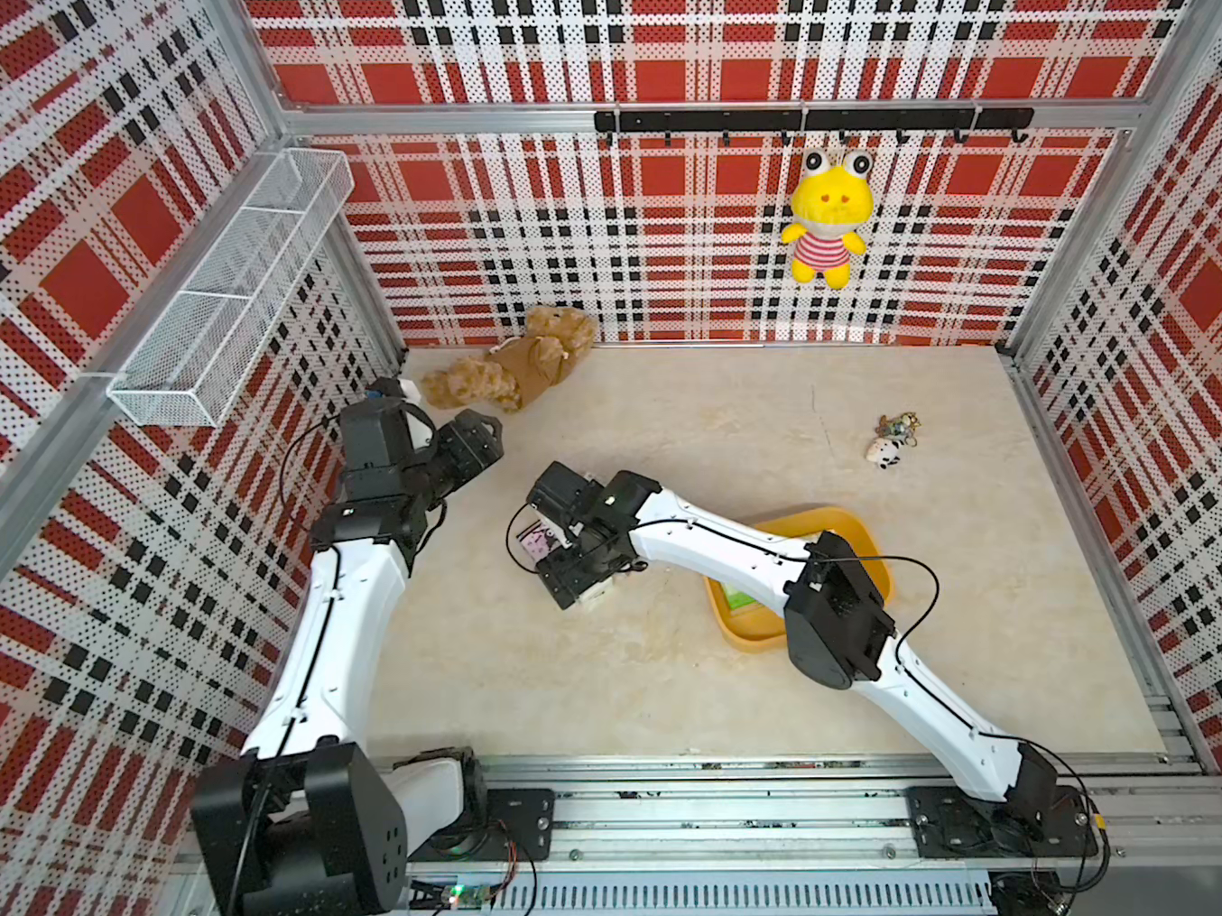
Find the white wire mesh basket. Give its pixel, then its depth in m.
(182, 372), 0.694 m
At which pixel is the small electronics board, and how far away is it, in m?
(457, 894), 0.703 m
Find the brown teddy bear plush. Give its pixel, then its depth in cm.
(510, 374), 107.4 cm
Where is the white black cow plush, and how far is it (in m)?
(885, 453), 1.064 m
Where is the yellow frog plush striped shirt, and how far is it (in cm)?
(831, 198), 92.8 cm
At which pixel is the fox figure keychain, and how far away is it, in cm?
(907, 426), 110.2 cm
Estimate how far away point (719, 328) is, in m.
1.285
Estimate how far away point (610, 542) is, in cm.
68.5
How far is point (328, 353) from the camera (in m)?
1.072
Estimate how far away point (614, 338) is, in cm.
128.8
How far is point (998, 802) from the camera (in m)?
0.638
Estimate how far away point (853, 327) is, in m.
1.280
